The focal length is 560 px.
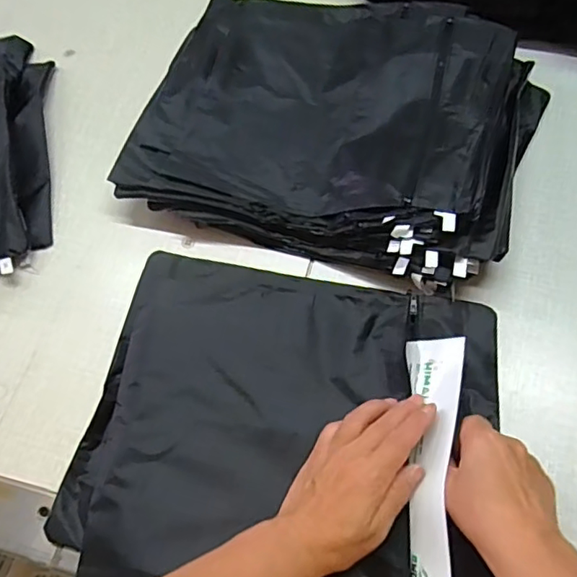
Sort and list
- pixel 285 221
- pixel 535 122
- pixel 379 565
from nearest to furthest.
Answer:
pixel 379 565
pixel 285 221
pixel 535 122

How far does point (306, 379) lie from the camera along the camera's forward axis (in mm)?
480

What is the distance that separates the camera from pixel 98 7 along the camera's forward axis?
28.74 inches

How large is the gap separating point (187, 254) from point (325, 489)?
0.27 metres

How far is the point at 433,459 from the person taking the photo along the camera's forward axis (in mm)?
415

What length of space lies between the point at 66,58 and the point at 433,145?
46.3 centimetres

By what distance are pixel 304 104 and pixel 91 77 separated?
26.3 centimetres

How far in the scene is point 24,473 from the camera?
466 millimetres

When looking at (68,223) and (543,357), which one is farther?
(68,223)

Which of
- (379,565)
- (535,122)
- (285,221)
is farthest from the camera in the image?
(535,122)

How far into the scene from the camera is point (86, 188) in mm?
590

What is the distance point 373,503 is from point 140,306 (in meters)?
0.27

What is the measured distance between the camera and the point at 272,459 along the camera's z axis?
45.4 cm

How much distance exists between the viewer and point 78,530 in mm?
440

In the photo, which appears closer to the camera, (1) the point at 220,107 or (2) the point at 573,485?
(2) the point at 573,485

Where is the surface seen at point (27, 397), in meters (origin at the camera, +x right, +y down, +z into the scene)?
(-0.227, 0.094, 0.491)

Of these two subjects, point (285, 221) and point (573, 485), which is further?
point (285, 221)

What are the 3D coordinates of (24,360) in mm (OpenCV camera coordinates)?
(-237, 65, 506)

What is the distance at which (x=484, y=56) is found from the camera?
1.836 feet

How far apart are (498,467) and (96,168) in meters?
0.48

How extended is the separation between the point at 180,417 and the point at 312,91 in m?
0.38

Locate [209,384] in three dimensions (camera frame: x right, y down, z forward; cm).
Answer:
(-6.7, 8.2, 47.9)

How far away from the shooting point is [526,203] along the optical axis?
0.55 meters
